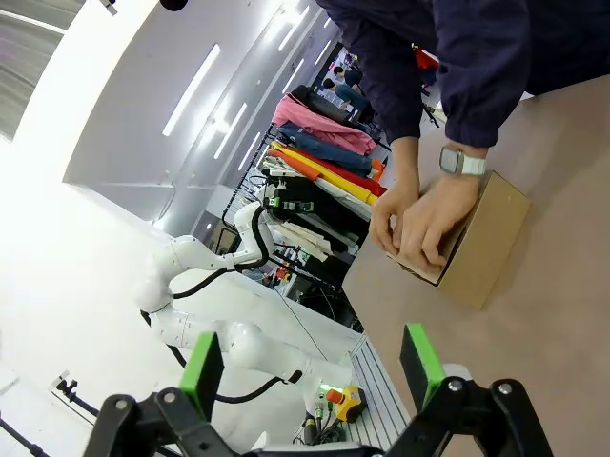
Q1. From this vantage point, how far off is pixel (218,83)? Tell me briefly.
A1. About 3.9 m.

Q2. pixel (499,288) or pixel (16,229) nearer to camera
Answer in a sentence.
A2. The closer one is pixel (499,288).

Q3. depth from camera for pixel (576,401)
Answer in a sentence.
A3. It's 0.2 m away.

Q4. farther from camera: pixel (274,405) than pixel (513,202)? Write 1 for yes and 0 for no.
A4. 1

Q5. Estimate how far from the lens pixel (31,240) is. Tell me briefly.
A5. 1.8 m, roughly.

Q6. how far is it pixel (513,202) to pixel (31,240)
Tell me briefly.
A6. About 2.6 m apart.

